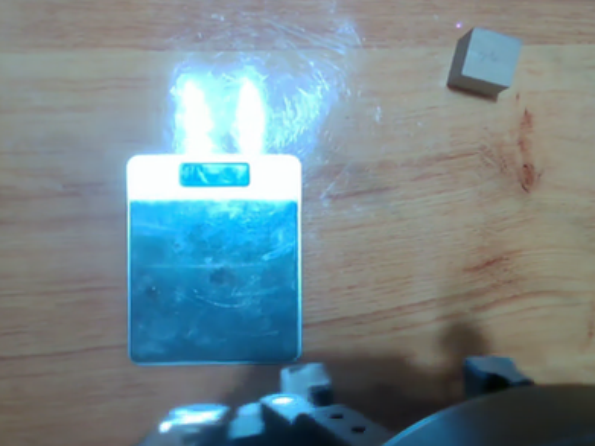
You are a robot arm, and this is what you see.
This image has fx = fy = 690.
Q: Range to the block near (487, 49)?
A: around 40.3 cm
Q: What's the grasp width for the block near (487, 49)?
A: around 3.4 cm
